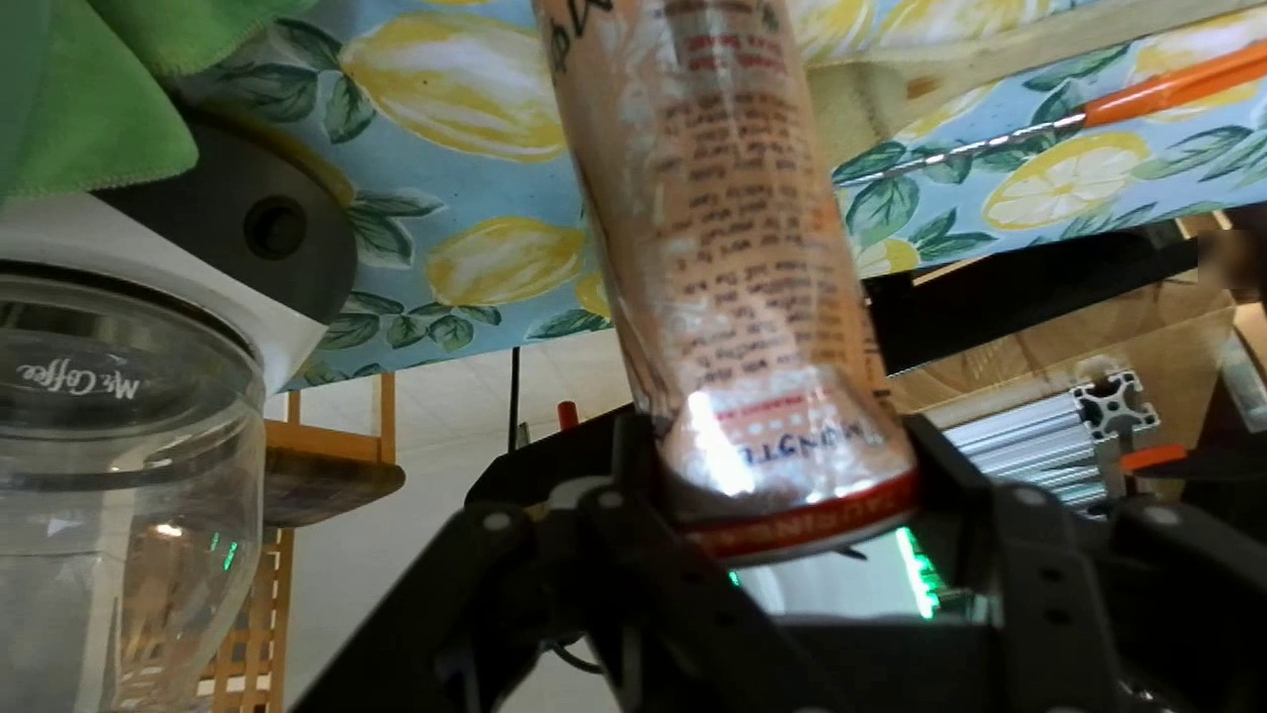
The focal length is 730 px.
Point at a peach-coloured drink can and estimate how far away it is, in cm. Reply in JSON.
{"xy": [740, 318], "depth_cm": 13.9}
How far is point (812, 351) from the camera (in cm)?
13.8
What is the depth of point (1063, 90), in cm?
30.7
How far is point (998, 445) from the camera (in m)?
0.49
